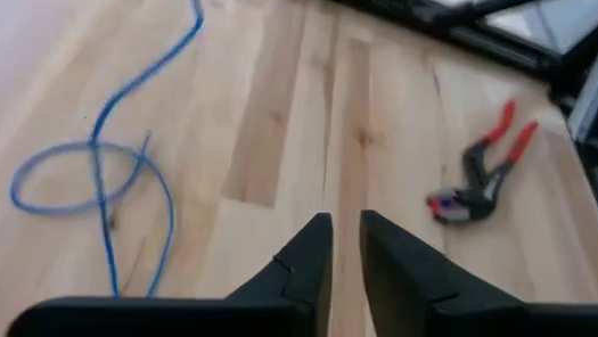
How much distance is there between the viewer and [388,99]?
1.403ft

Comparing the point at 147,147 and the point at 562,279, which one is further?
the point at 562,279

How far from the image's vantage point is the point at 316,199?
0.329 meters

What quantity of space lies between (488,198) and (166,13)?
0.387 m

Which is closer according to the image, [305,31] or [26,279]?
[26,279]

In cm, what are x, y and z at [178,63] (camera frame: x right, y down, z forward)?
(-11.7, -10.3, 35.9)

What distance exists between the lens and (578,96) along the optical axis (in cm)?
52.8

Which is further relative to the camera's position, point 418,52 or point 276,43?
point 418,52

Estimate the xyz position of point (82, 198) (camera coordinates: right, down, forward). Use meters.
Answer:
(-0.157, 0.022, 0.269)

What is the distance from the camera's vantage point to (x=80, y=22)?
0.348m

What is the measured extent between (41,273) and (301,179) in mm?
201

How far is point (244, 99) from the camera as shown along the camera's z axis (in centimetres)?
36.1

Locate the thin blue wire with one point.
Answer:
(90, 177)

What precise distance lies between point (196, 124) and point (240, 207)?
0.088 meters

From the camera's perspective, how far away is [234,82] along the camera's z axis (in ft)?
1.208

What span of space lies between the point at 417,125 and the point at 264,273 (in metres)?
0.388

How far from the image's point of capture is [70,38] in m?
0.335

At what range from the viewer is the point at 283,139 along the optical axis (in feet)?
1.153
